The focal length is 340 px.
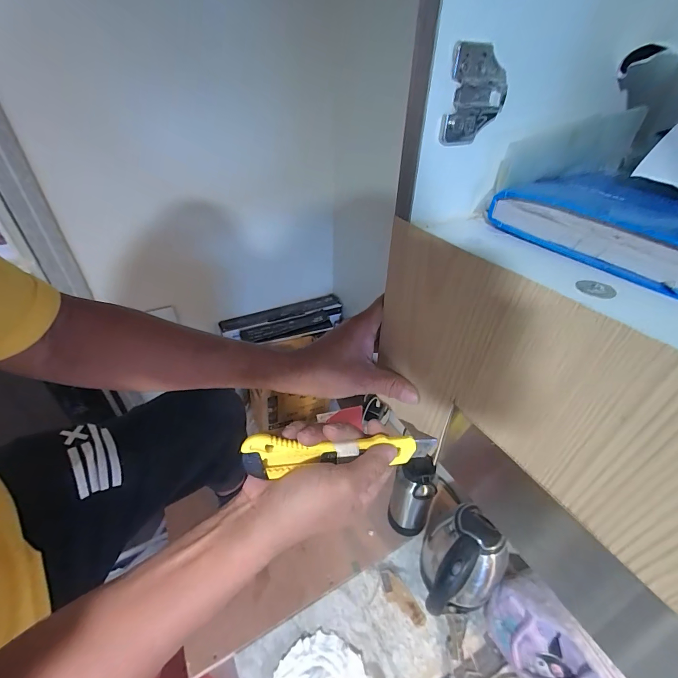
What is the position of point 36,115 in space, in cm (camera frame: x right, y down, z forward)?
(-71.6, -53.0, 80.5)

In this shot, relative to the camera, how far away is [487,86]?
223mm

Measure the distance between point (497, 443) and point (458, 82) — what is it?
0.240 meters

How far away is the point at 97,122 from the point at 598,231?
106.3cm

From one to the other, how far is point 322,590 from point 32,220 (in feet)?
3.248

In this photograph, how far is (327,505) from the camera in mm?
233

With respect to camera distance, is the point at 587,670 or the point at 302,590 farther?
the point at 302,590

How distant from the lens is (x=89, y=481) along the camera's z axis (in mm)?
422

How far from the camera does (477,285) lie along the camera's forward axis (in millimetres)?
221

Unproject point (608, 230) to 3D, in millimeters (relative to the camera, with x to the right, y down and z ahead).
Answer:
(164, -66, 207)

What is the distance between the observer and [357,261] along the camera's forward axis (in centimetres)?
110.6

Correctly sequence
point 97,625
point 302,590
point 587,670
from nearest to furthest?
point 97,625 → point 587,670 → point 302,590

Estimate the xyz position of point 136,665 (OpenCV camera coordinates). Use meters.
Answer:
(-0.125, 0.202, 0.210)

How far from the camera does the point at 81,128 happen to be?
32.73 inches

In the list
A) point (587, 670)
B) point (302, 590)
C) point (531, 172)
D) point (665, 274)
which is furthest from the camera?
point (302, 590)

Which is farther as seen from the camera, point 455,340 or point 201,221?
point 201,221

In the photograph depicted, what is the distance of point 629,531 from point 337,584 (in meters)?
0.728

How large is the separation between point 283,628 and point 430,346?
0.714 metres

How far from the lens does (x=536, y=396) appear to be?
20.2cm

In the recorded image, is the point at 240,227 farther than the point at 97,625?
Yes

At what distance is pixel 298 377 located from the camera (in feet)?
1.025

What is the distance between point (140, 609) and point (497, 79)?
417 mm

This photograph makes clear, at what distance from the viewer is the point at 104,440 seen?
0.443m
